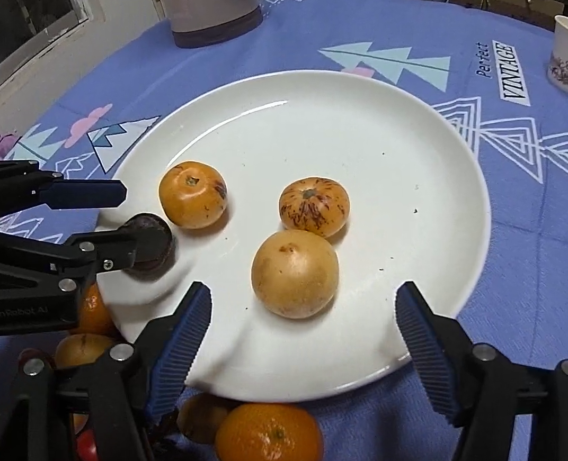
**Question:** Estimate the camera's range to the dark purple fruit at pixel (157, 246).
**Answer:** 0.189 m

**Question:** what depth is the large white plate at pixel (387, 154) at
**Answer:** 0.229 m

**Question:** I'm checking: the pale yellow round fruit at pixel (295, 274) further than 0.3 m from the camera? (yes/no)
**Answer:** No

**Question:** Tell me how far into the scene the tangerine at pixel (269, 448) sits, measured from the camera.
**Answer:** 0.110 m

**Question:** what depth is the speckled orange fruit at pixel (314, 208) at
**Answer:** 0.175 m

**Question:** distance from camera to the spot at (142, 222)?
**Answer:** 0.195 m

**Question:** In this image, is the spot at (117, 111) over 0.1 m away from the camera? (yes/no)
**Answer:** Yes

**Question:** Report the depth value at the spot at (74, 16).
**Answer:** 0.976 m

